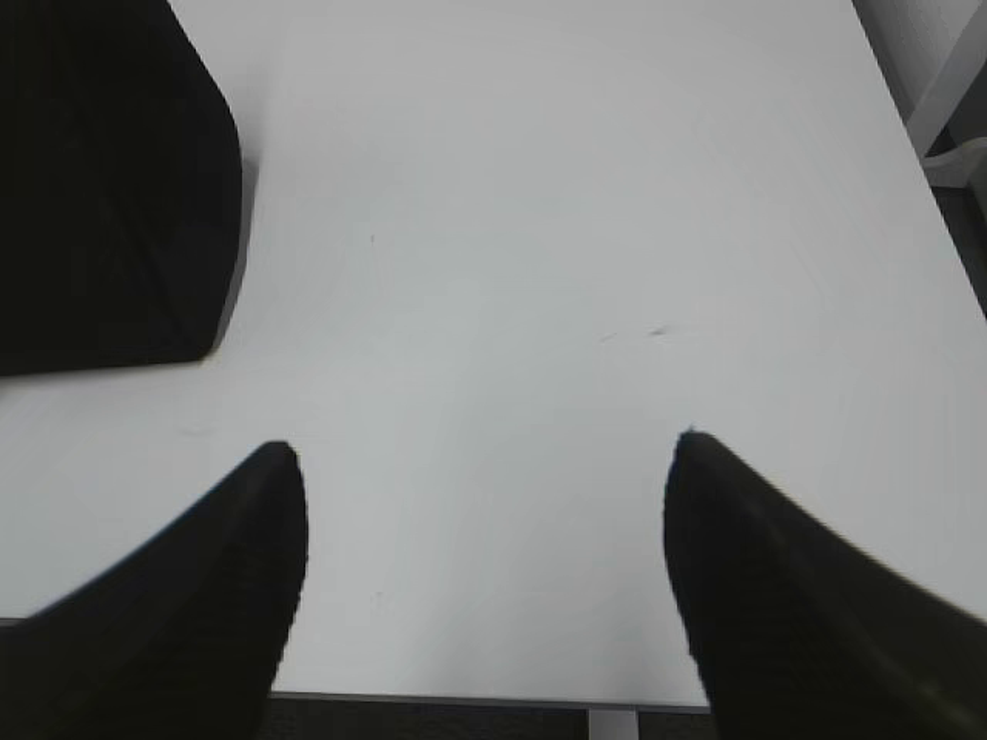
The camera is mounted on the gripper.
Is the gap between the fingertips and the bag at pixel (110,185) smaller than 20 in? yes
